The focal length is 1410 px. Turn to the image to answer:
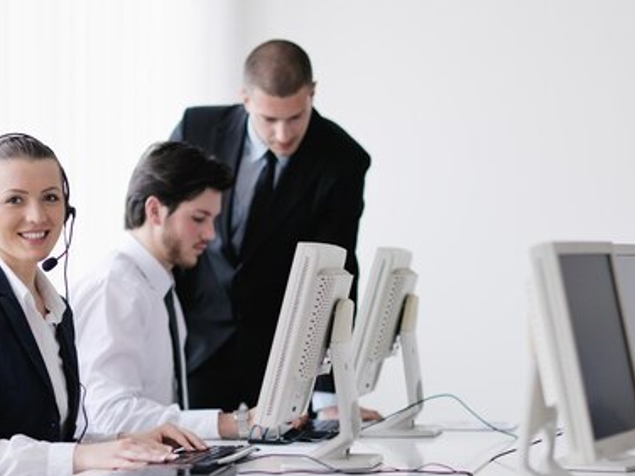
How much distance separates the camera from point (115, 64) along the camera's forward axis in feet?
17.5

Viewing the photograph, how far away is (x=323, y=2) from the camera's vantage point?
5986mm

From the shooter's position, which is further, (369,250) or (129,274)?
(369,250)

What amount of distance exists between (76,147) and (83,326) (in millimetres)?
2056

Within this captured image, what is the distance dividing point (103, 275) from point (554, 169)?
110 inches

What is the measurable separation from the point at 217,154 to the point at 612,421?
2.31 metres

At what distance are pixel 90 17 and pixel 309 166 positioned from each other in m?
1.43

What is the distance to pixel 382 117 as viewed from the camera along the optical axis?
19.2ft

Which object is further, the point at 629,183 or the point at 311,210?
the point at 629,183

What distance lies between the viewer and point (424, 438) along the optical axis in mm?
3341

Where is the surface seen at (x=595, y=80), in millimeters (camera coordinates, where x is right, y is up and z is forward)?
(1089, 619, 5570)

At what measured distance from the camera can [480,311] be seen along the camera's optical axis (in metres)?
5.70

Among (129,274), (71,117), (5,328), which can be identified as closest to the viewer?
(5,328)

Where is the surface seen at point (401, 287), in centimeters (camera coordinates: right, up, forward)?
(20, -12, 344)

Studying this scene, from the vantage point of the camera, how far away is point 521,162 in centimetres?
564

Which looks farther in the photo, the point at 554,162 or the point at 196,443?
the point at 554,162

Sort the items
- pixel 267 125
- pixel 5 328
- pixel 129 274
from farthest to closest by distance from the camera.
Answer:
pixel 267 125
pixel 129 274
pixel 5 328

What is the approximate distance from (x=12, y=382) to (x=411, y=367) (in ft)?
4.12

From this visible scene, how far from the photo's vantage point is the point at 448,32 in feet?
19.0

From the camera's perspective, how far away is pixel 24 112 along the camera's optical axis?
483cm

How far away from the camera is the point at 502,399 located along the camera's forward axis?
5.68 meters

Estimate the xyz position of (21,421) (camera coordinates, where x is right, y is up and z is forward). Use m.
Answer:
(-0.53, -0.33, 2.51)

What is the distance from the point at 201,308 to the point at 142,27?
1689 mm
